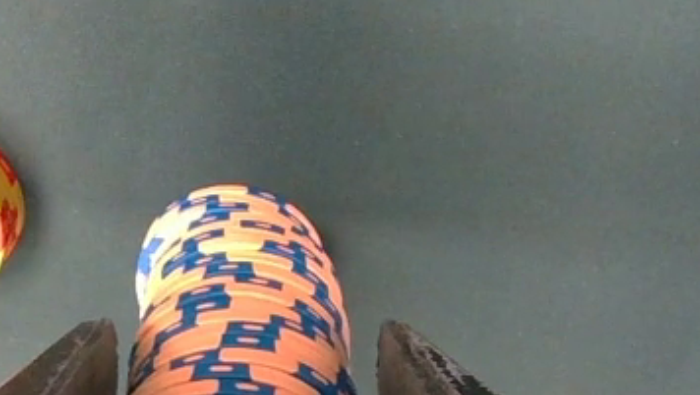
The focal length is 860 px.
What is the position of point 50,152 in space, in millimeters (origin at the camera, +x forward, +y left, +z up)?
(169, 61, 9)

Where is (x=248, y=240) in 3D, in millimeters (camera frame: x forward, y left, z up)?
(156, 19, -8)

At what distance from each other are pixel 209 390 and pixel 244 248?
0.118ft

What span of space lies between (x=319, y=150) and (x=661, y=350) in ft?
0.302

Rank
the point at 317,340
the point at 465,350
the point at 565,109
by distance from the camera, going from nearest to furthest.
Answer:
1. the point at 317,340
2. the point at 565,109
3. the point at 465,350

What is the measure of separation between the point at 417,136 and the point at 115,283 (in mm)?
74

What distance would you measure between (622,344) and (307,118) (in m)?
0.089

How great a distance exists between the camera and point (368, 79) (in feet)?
0.542

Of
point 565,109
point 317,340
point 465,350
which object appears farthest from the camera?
point 465,350

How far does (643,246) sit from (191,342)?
10.2 cm

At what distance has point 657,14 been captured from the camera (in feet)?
0.531

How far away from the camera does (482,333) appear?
0.195m

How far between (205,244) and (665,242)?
0.096 metres

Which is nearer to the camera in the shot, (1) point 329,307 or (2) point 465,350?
(1) point 329,307

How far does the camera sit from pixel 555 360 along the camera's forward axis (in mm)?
199

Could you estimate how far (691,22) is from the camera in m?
0.163

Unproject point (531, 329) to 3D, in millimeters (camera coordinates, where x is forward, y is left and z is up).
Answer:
(195, -40, -30)

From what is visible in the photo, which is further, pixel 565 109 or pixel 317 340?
pixel 565 109

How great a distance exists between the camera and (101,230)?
0.178 meters

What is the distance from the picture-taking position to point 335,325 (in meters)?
0.151

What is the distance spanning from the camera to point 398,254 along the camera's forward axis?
0.604ft

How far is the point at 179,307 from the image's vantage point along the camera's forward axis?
0.143 meters
